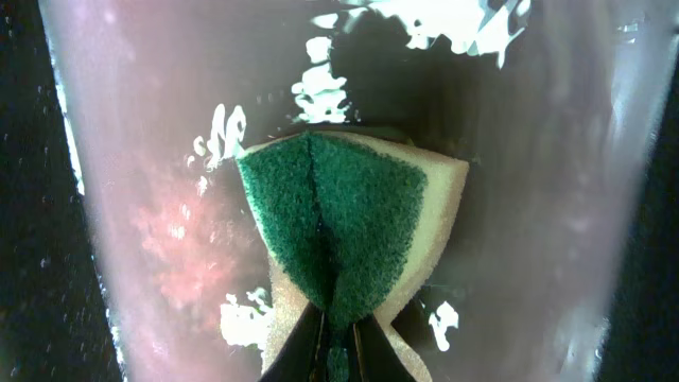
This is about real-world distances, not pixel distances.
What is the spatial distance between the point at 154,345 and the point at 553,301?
0.143 m

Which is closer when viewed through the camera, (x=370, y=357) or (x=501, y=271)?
(x=370, y=357)

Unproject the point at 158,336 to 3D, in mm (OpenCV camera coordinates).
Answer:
(-68, 56, 131)

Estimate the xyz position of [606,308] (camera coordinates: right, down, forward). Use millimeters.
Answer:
(83, 36, 105)

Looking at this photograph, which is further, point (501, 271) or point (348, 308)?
point (501, 271)

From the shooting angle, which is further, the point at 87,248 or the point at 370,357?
the point at 87,248

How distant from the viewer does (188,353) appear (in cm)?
13.2

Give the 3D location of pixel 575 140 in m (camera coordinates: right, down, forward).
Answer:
(0.065, -0.013, 0.093)

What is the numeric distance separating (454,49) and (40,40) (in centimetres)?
12.0

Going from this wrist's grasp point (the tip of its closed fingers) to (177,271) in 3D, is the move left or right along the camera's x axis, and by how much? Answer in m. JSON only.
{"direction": "left", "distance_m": 0.056}

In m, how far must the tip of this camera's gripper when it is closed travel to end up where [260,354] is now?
0.050

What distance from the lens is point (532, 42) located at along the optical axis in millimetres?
87

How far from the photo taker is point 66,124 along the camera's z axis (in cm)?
11.0

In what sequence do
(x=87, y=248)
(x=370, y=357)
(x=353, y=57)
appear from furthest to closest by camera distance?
(x=87, y=248) > (x=353, y=57) > (x=370, y=357)

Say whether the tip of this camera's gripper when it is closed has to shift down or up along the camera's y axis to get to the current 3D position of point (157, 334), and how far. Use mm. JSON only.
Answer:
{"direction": "down", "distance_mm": 21}

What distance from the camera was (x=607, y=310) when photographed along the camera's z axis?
0.105 m

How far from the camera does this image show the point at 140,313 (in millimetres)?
129

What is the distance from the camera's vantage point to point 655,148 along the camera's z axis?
89mm

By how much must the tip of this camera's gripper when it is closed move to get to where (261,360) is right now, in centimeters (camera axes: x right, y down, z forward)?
(-2.8, 2.9, 3.3)

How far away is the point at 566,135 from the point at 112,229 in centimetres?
14.6

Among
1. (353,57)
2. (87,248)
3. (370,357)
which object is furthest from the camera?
(87,248)

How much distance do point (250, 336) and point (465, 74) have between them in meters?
0.112

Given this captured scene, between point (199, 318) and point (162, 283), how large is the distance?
0.061 ft

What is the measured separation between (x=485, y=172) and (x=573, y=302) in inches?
2.01

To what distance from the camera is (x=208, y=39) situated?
0.098 metres

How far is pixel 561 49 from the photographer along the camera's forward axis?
0.087 metres

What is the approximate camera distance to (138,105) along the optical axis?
0.106 meters
